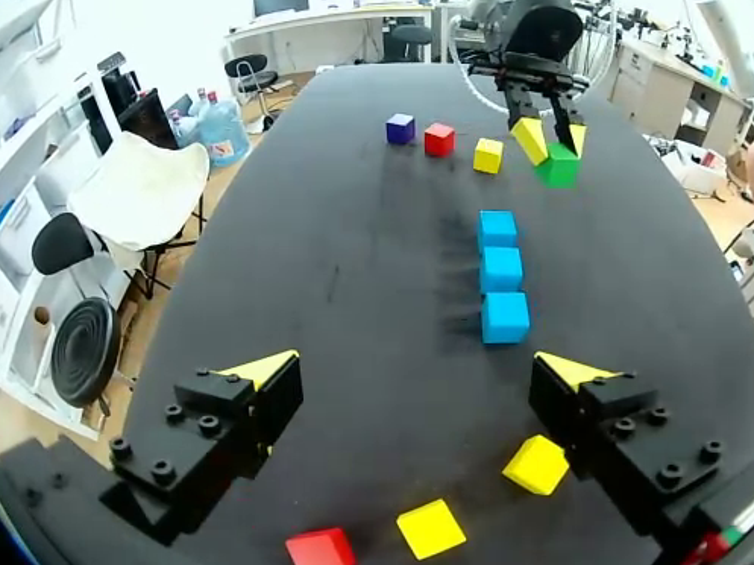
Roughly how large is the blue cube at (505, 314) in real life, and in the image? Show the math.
Real span ≈ 3.9 cm
Edge pixels: (505, 293), (505, 344)
Apparent span = 344 - 293 = 51 px
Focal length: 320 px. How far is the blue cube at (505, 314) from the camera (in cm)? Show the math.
Distance from the camera = focal length * real span / apparent span = 320 * 3.9 / 51 = 24.5 cm
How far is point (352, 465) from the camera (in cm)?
17.5
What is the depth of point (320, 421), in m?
0.197
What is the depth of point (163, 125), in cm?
122.4
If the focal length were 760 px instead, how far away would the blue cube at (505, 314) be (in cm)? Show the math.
Distance from the camera = focal length * real span / apparent span = 760 * 3.9 / 51 = 58.1 cm
